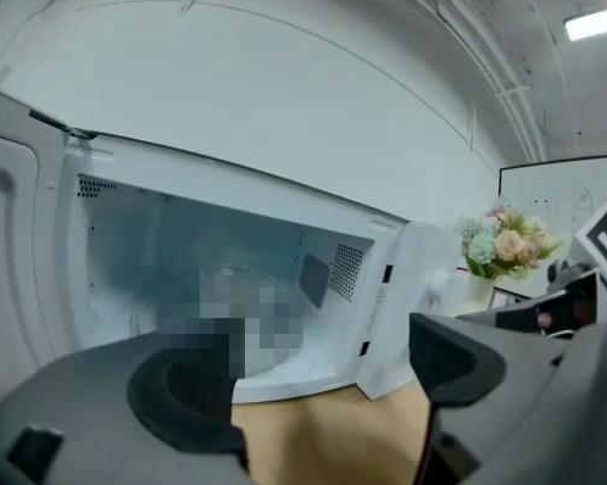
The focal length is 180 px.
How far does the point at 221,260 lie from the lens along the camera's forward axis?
0.39 metres

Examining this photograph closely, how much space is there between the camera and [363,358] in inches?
8.65

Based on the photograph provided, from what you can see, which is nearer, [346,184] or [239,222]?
[239,222]

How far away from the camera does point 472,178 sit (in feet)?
4.46

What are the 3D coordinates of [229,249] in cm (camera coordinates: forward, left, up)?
(38.8, 15.8, -1.6)

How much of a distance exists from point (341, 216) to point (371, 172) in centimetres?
100.1

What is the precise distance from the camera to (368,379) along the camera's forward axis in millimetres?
210

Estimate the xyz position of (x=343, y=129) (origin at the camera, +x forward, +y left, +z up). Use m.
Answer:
(0.915, -0.214, 0.642)

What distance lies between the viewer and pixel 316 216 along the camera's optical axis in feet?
0.53

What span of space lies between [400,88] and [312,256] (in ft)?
4.87

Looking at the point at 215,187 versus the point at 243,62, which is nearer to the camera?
the point at 215,187

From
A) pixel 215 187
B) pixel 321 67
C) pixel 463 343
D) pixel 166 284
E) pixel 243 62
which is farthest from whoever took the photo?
pixel 321 67

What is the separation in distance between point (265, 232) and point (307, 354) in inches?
10.11

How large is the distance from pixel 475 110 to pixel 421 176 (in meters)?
1.49

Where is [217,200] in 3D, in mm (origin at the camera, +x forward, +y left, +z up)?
(131, 65, 30)

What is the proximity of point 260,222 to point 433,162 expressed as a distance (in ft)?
4.82

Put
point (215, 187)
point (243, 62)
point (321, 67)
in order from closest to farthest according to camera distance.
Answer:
point (215, 187)
point (243, 62)
point (321, 67)

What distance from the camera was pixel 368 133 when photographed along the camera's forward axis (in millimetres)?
962

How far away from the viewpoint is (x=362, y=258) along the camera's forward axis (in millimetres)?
208

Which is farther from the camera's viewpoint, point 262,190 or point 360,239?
point 360,239

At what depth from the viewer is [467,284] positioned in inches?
10.63

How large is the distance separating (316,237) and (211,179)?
9.25 inches

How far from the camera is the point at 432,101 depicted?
3.512ft
